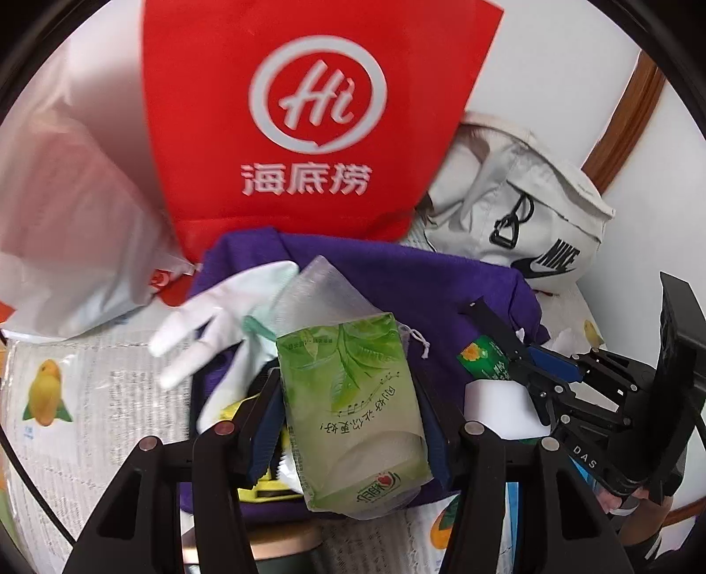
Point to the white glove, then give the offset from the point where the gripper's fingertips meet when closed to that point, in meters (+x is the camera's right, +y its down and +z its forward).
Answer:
(212, 326), offset (-0.085, -0.022, 0.023)

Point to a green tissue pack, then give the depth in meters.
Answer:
[353, 415], 0.091 meters

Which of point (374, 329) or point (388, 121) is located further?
point (388, 121)

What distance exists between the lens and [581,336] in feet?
1.049

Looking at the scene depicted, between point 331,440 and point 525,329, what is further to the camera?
point 525,329

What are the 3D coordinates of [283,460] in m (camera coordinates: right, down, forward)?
(-0.036, 0.085, 0.129)

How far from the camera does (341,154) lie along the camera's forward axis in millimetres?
172

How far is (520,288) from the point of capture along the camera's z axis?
0.275 meters

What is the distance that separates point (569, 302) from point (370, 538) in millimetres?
463

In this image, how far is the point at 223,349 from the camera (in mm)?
152

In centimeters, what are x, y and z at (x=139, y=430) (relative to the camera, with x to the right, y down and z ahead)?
(-15.7, 9.2, 14.2)

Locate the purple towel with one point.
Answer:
(397, 282)

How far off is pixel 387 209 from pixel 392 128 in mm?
80

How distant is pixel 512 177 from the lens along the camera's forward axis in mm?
208

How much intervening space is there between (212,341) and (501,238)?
27.7 centimetres

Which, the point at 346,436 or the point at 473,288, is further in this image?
the point at 473,288

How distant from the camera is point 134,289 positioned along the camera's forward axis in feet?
0.565

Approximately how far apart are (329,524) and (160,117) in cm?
29.2

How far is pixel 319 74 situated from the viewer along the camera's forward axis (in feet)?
0.380

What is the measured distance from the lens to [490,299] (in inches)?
11.05
